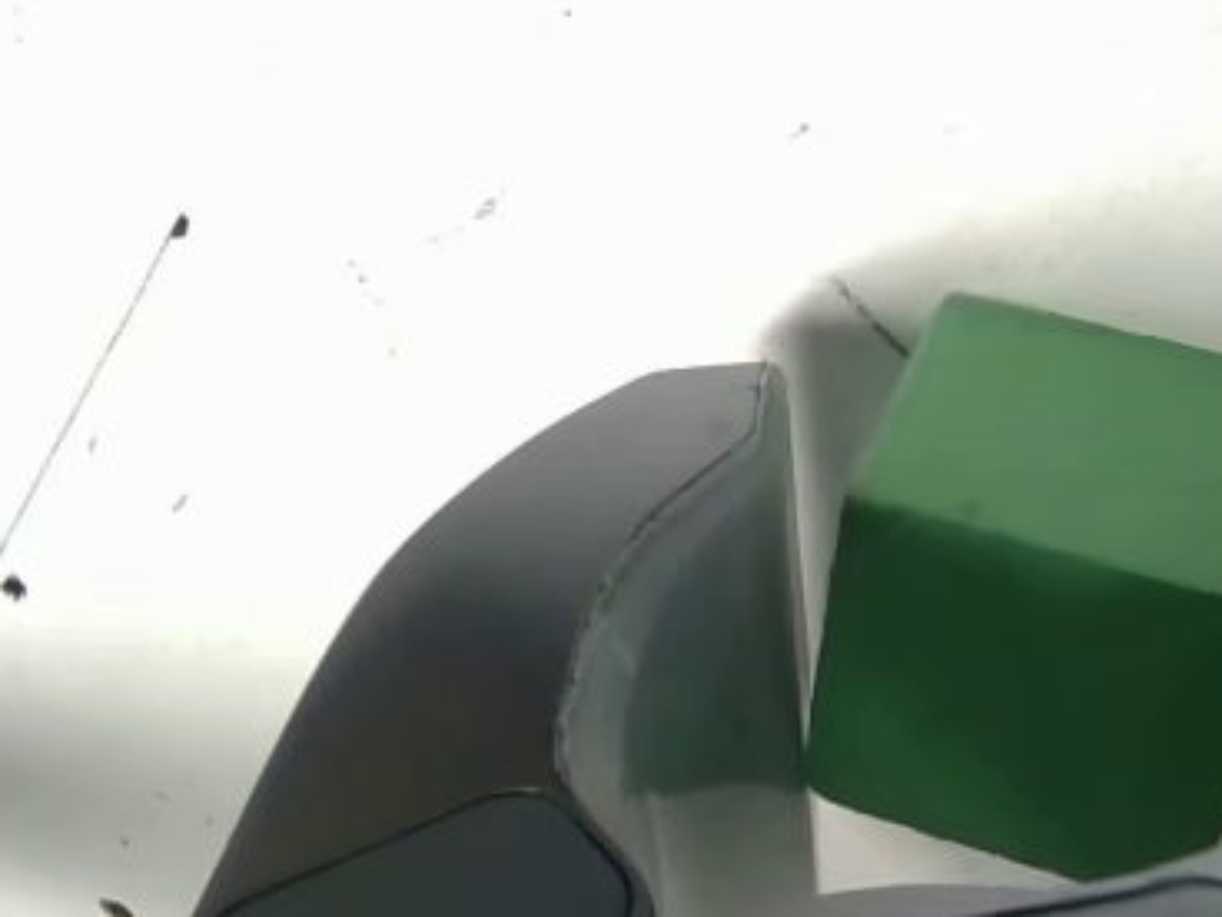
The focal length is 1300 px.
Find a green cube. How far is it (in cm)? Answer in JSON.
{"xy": [1067, 636], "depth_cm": 10.9}
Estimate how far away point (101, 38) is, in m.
0.16
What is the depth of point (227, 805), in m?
0.26
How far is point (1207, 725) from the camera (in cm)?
10.9
